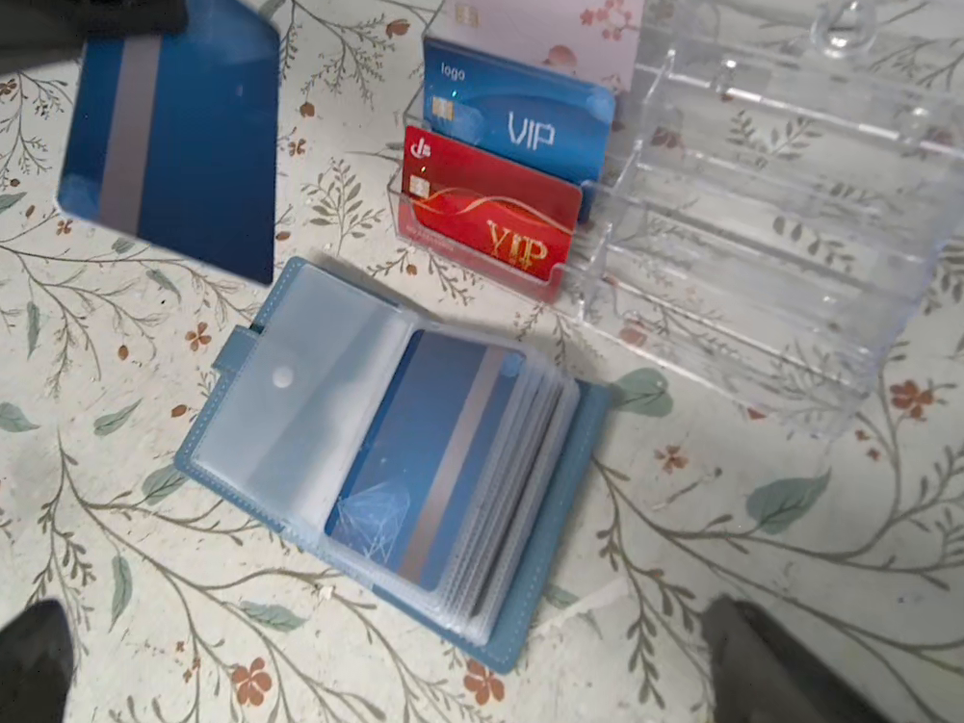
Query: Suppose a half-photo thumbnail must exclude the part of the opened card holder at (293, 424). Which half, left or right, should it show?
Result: right
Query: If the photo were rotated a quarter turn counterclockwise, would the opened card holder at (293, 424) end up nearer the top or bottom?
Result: bottom
